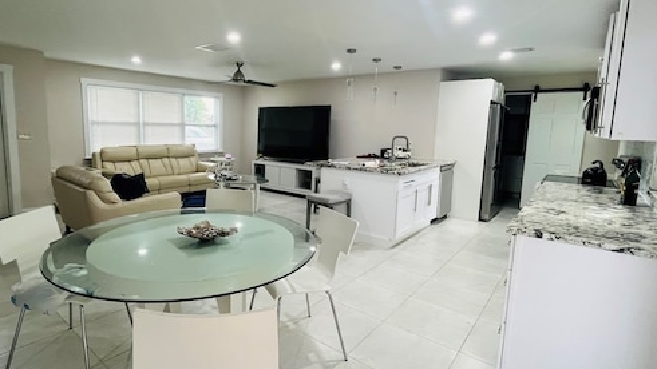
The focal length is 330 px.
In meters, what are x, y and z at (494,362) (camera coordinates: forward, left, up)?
(2.14, -0.96, -1.05)

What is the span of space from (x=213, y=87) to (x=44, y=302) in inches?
250

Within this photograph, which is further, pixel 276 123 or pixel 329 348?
pixel 276 123

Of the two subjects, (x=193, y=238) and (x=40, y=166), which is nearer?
(x=193, y=238)

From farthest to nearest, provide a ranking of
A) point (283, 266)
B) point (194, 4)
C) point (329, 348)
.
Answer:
1. point (194, 4)
2. point (329, 348)
3. point (283, 266)

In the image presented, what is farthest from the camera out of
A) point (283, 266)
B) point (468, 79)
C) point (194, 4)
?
point (468, 79)

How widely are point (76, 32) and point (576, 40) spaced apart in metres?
5.38

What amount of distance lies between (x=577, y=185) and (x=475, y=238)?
4.67ft

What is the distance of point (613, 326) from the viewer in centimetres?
160

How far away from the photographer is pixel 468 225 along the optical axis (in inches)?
203

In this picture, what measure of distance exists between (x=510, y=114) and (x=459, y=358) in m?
5.49

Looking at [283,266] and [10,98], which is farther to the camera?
[10,98]

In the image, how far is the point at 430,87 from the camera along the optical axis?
5.42 meters

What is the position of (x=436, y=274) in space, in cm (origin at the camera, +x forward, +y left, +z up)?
(332, -99, -85)

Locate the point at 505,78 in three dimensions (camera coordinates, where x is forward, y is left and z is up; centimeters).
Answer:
(624, -310, 192)

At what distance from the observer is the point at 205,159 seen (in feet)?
23.5

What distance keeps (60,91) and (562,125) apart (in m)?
8.18

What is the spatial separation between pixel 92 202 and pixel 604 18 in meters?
4.90

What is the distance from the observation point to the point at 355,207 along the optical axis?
4104 mm

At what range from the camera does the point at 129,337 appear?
203 centimetres

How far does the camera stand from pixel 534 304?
1.74m

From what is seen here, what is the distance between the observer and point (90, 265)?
1.44 m

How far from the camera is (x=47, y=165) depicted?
4.42 meters
